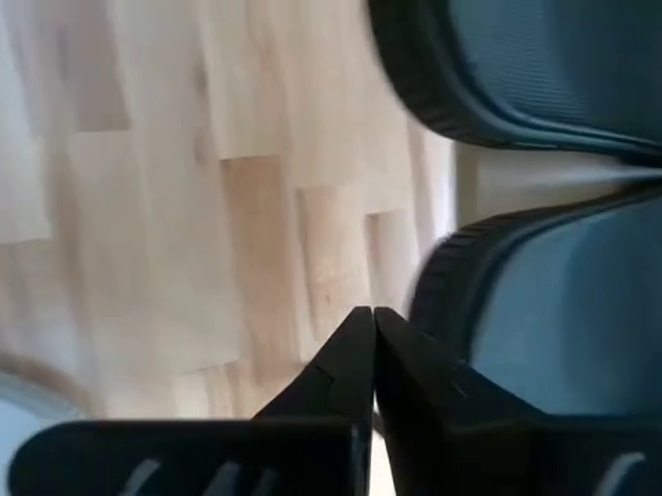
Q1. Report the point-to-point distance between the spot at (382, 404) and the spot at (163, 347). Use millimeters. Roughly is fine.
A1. Somewhere around 193 millimetres.

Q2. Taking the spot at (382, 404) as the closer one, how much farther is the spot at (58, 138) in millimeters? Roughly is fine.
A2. It's 130 millimetres farther away.

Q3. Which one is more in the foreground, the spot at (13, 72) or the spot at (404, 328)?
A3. The spot at (404, 328).

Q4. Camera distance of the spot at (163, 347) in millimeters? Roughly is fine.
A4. Depth: 249 millimetres.

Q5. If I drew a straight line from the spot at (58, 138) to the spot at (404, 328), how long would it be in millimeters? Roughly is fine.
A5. It comes to 208 millimetres.

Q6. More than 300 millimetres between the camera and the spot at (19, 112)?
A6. no

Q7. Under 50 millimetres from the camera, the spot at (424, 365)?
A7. no

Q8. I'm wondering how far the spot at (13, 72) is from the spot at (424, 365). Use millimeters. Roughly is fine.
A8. About 235 millimetres apart.

